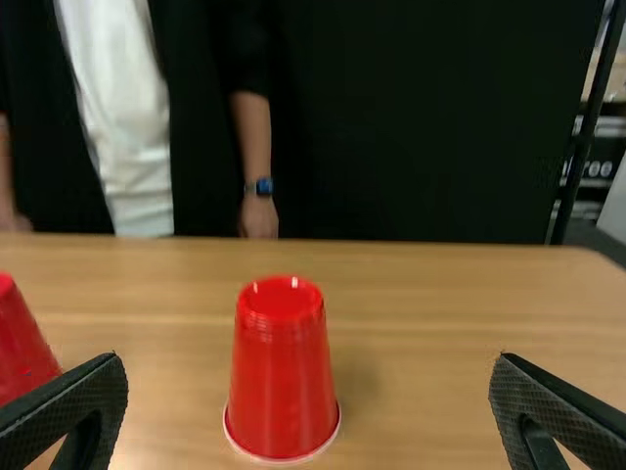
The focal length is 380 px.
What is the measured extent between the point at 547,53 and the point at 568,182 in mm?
401

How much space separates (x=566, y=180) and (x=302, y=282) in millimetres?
1062

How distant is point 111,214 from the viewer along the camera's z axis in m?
0.69

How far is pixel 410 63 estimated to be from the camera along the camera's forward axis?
794mm

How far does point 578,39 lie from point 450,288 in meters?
0.69

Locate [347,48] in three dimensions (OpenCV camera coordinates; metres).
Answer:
(0.084, -0.386, 0.774)

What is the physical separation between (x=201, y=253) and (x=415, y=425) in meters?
0.41

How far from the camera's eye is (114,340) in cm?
40.0

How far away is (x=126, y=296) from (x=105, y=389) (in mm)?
437

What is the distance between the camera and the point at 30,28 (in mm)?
582

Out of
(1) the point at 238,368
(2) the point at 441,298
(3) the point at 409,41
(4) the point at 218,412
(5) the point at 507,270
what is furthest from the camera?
(3) the point at 409,41

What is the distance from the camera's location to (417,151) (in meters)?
0.86

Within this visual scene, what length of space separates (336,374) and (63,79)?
62.5 centimetres

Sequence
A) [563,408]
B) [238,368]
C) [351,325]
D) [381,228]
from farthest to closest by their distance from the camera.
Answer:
[381,228] > [351,325] > [238,368] > [563,408]

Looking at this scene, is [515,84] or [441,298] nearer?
[441,298]

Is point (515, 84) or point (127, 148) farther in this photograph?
point (515, 84)

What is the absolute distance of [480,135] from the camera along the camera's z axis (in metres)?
0.85

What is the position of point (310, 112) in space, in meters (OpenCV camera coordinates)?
(0.008, -0.266, 0.810)

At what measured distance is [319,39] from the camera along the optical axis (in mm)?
763

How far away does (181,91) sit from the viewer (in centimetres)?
60.2

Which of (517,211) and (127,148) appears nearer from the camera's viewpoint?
(127,148)

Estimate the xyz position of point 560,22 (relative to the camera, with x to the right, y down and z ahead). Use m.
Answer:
(0.533, -0.450, 0.787)

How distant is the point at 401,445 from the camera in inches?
11.47
